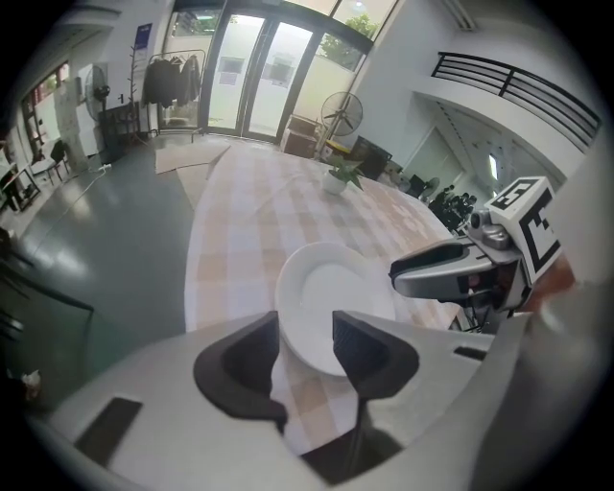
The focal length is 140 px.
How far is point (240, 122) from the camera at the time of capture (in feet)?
7.12

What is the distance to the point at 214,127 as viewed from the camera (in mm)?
2073

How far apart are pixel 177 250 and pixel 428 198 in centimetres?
689.2

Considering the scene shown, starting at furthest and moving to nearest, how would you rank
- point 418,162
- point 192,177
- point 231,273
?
1. point 418,162
2. point 192,177
3. point 231,273

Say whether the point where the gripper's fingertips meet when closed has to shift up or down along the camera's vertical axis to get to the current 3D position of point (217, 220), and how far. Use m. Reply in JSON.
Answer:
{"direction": "up", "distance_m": 0.081}

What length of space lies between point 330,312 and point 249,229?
5.59 inches

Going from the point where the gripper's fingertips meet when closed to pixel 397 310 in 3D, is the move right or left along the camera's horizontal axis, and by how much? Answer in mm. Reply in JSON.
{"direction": "right", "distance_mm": 137}

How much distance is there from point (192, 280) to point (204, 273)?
0.01m

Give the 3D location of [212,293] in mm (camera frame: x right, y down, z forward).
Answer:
(-88, 52, 122)

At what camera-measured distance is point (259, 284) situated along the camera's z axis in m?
0.15

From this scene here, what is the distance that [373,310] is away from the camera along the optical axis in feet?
0.47

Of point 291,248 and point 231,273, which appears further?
point 291,248

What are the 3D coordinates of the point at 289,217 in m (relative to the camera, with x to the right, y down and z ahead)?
(-0.023, -0.037, 0.229)

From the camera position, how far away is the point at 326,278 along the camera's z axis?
0.541 feet

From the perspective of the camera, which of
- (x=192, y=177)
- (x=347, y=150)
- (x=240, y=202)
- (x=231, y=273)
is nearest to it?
(x=231, y=273)

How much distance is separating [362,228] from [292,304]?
8.65 inches

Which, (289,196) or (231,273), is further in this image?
(289,196)

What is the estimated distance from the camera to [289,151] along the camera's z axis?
2165 mm

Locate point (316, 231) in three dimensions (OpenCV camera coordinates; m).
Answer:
(0.021, -0.014, 0.229)

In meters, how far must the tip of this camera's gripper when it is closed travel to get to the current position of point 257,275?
0.07

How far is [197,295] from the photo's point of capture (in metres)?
0.12

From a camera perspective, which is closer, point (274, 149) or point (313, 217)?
point (313, 217)

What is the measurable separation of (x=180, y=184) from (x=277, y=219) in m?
1.58

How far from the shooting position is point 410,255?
164mm

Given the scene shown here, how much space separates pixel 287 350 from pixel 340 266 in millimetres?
118

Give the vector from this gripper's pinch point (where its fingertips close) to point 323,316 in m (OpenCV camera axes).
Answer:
(0.013, 0.024, 0.024)

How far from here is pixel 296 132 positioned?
207.1 centimetres
